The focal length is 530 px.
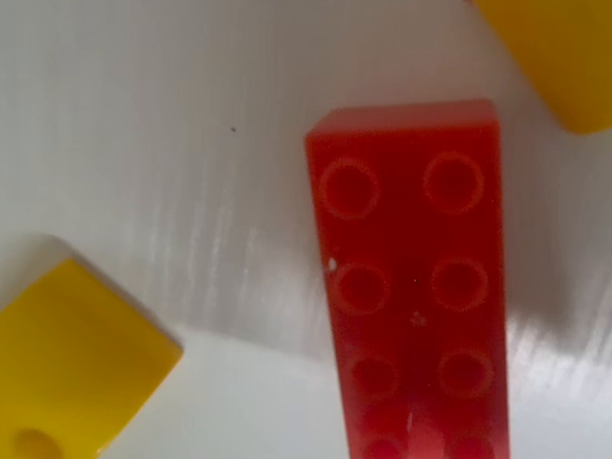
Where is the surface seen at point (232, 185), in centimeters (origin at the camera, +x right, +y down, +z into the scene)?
(-1.3, -0.9, 11.3)

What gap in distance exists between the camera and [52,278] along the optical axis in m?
0.125

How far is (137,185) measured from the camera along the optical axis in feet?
0.389

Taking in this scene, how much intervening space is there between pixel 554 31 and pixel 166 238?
3.41 inches

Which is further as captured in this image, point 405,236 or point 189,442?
point 189,442

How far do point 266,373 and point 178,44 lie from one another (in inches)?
2.70

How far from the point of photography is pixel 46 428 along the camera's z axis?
12.2cm

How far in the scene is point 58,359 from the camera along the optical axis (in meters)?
0.121

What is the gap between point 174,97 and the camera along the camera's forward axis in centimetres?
10.9

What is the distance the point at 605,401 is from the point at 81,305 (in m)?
0.114

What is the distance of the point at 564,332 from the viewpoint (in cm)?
10.5

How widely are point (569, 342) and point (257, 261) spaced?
6.9 cm

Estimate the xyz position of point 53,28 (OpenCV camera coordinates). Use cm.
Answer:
(-4.5, -3.6, 11.1)

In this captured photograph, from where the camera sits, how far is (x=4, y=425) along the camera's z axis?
0.403ft

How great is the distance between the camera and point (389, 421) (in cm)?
9.6

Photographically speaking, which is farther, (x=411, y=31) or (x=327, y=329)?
(x=327, y=329)

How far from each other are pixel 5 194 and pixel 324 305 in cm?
6.9

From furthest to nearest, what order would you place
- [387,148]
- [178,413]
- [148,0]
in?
[178,413]
[148,0]
[387,148]

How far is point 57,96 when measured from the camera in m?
0.116

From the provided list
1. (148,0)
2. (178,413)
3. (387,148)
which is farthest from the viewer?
(178,413)

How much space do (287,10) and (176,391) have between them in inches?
3.37

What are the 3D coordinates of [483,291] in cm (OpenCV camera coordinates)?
(2.9, 0.9, 8.2)

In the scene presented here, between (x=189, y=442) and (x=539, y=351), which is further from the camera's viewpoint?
(x=189, y=442)
